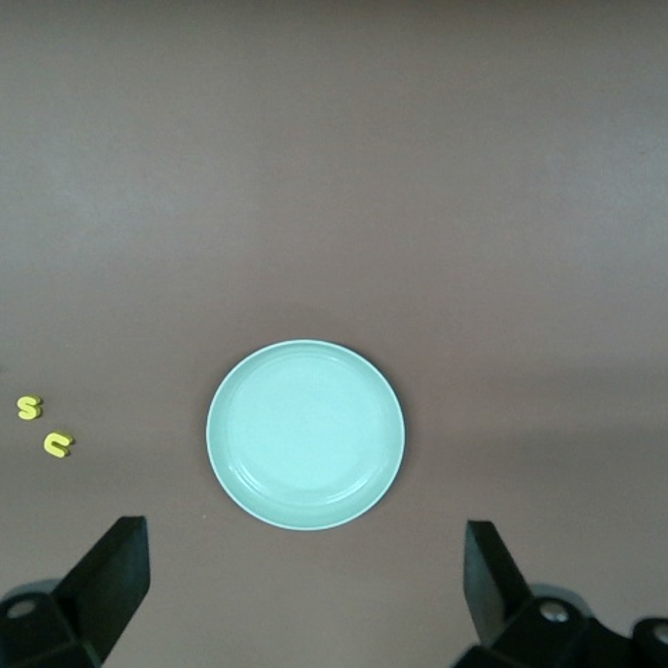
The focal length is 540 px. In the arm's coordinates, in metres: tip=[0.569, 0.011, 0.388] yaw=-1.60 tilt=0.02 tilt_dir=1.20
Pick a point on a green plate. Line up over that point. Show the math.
Green plate: pixel (305, 434)
Going straight down, the gripper lands at: (341, 355)
Error right in the picture ≈ -0.040 m
Error up in the picture ≈ -0.084 m
Picture right, in the arm's axes = (cos(yaw), sin(yaw)) = (cos(-1.60), sin(-1.60)) = (-0.029, -1.000)
Picture up, in the arm's axes = (-sin(yaw), cos(yaw)) = (1.000, -0.029)
Move = error right * picture right + error up * picture up = -0.040 * (-0.029, -1.000) + (-0.084) * (1.000, -0.029) = (-0.083, 0.042) m
New position = tip + move = (0.569, 0.011) + (-0.083, 0.042) = (0.486, 0.053) m
Distance to move = sqrt((-0.083)^2 + 0.042^2) = 0.093 m
Lined up before the move (within 0.02 m)? 0.093 >= 0.02, so no
